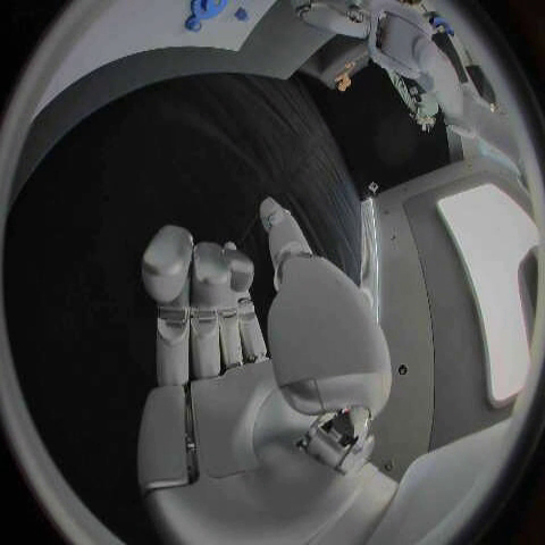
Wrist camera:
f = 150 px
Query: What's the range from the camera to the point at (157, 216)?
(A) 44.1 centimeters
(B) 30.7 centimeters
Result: (A) 44.1 centimeters
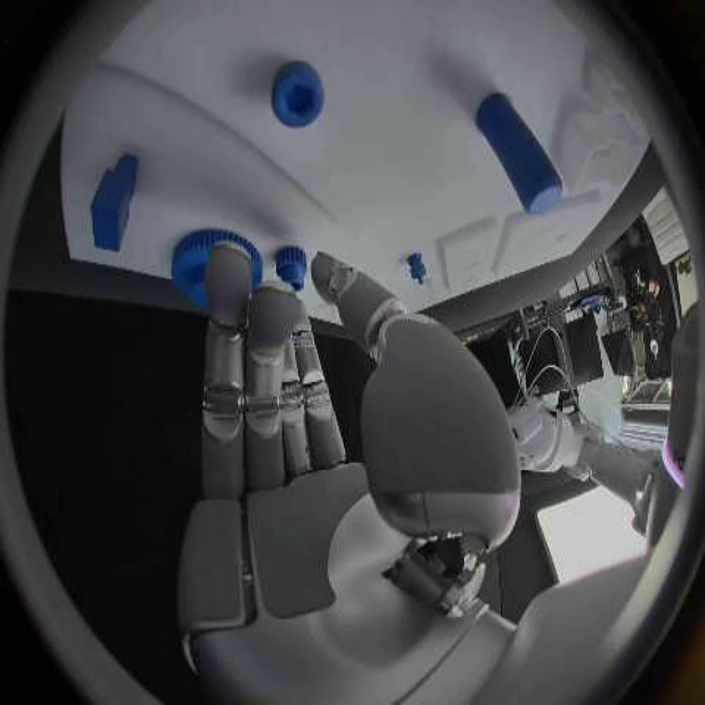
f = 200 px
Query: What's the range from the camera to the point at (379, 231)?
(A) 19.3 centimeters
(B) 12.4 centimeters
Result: (B) 12.4 centimeters
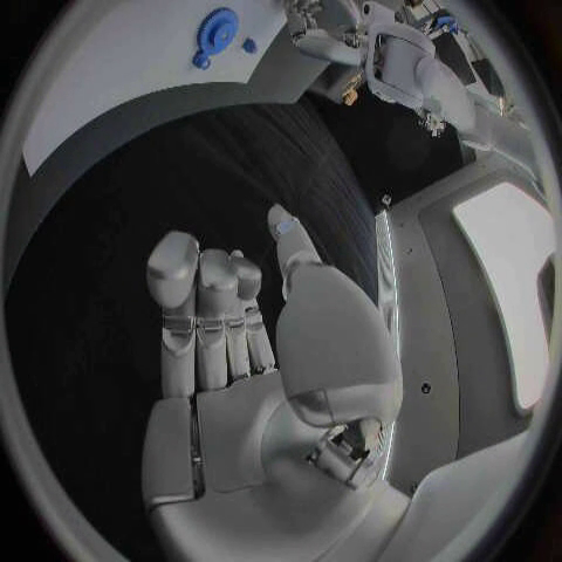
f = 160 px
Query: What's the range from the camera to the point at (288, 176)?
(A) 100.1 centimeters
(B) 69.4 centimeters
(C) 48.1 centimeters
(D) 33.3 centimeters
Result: (A) 100.1 centimeters
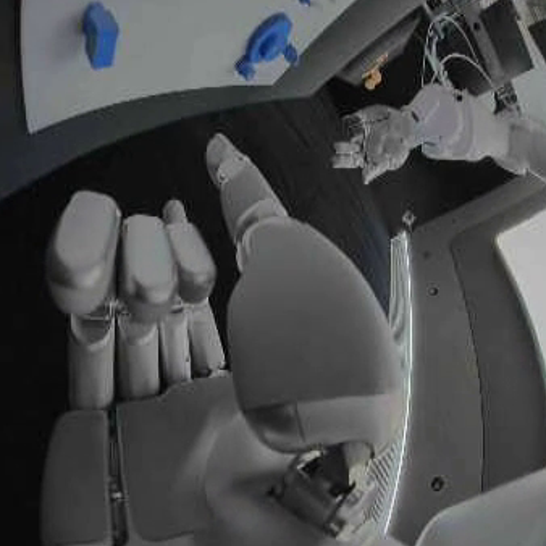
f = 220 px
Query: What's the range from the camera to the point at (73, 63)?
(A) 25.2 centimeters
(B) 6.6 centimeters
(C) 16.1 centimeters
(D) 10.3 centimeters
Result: (B) 6.6 centimeters
